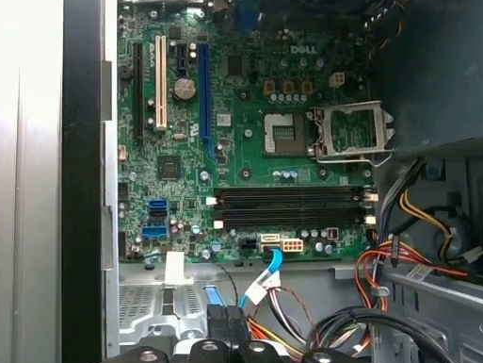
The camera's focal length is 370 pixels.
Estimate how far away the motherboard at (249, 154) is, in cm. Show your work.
Physical size: about 21.8 cm
Endpoints: (249, 30), (249, 259)
Size in pixels = 259 - 30 = 229 px
Depth = focal length * physical size / size in pixels = 370 * 21.8 / 229 = 35.2 cm
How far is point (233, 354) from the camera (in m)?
0.12
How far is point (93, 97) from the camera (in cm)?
18.8
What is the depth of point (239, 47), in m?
0.36
